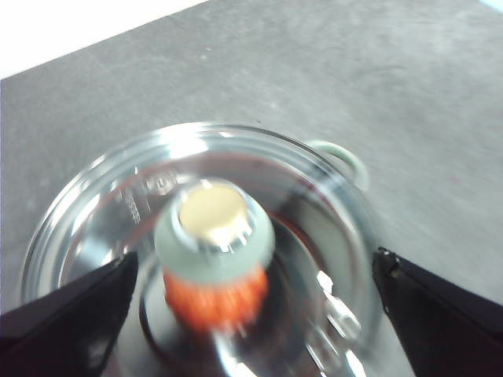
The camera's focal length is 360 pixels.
Operator: After a 29 cm push forward along its pointing axis, is the end effector still shy of the lid at pixel (315, 322)? True or false?
Robot: false
Operator: Up or down in the image to point at the lid at pixel (315, 322)?
Robot: down
Operator: The gripper must shift which way to line up with the lid at pixel (315, 322), left or right?
Robot: right
